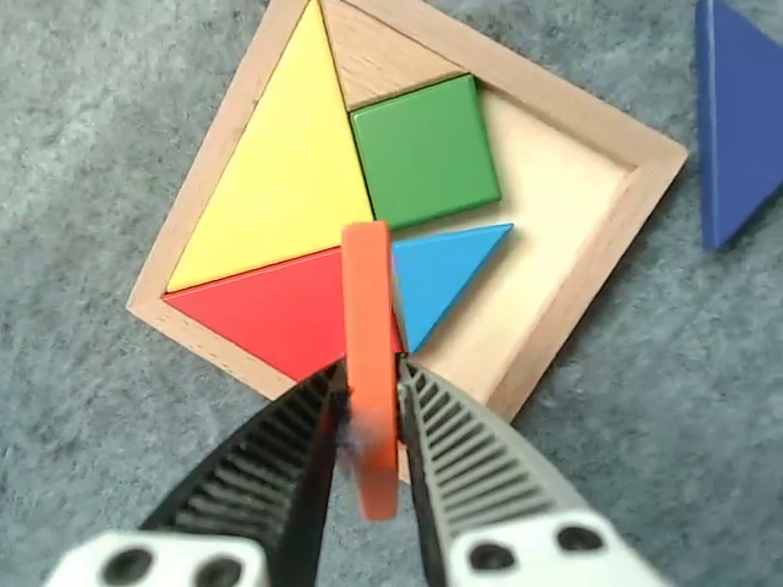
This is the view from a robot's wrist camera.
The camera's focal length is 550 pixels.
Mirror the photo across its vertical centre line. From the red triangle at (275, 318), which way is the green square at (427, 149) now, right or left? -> left
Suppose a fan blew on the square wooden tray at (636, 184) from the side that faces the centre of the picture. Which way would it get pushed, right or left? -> right
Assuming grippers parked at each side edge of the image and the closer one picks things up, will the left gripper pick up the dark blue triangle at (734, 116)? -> no
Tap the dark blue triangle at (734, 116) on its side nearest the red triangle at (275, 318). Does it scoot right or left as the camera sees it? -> right
